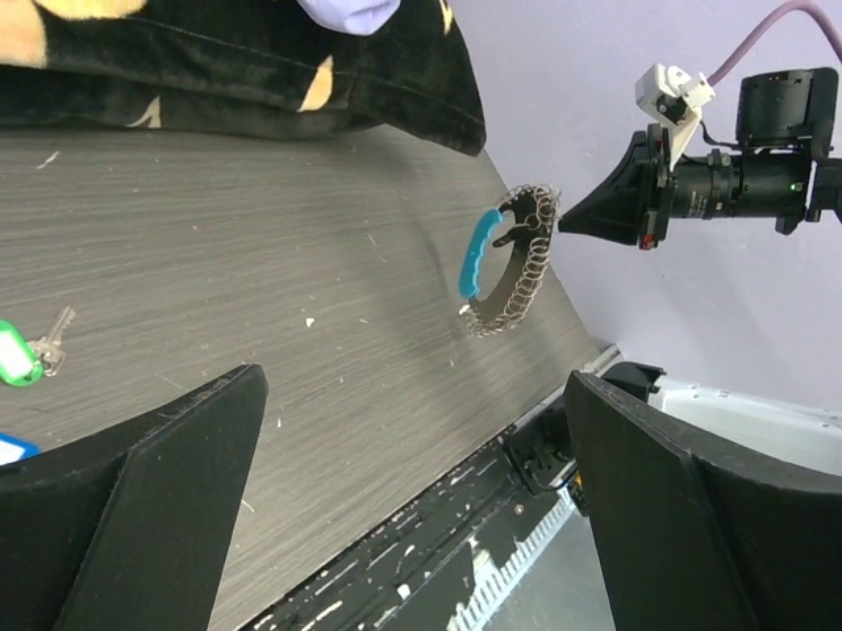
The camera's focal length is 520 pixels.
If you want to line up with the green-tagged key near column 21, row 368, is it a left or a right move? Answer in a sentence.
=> To reach the green-tagged key near column 21, row 368, the hand has to go left.
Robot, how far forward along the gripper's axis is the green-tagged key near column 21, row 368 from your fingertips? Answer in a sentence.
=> The remaining forward travel before the fingers are even with the green-tagged key near column 21, row 368 is 97 millimetres.
